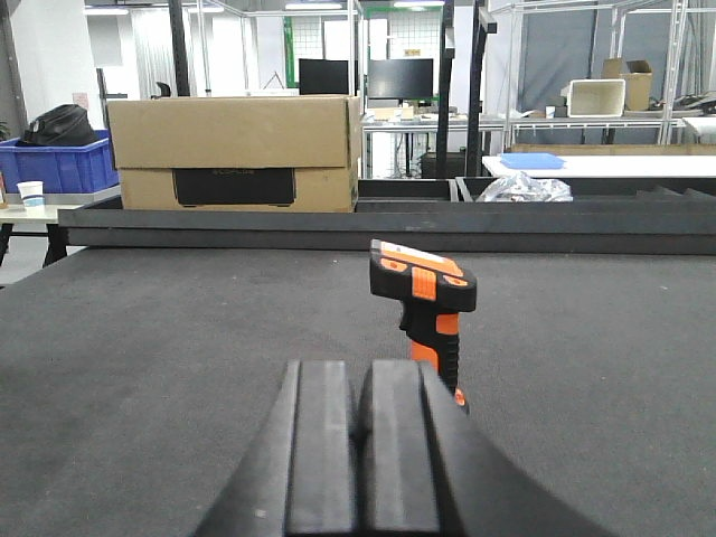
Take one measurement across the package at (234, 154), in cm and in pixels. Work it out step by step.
True size ≈ 22.7 cm
Opposite edges: (234, 97), (234, 209)
Size in the image = 209 - 97 = 112 px
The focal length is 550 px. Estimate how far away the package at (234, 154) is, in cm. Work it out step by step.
Depth = focal length · true size / size in the image = 550 · 22.7 / 112 = 111.5 cm
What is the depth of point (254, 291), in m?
0.911
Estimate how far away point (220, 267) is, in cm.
102.9
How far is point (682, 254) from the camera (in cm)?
104.3
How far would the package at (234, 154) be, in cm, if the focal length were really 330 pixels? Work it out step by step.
Depth = focal length · true size / size in the image = 330 · 22.7 / 112 = 66.9 cm
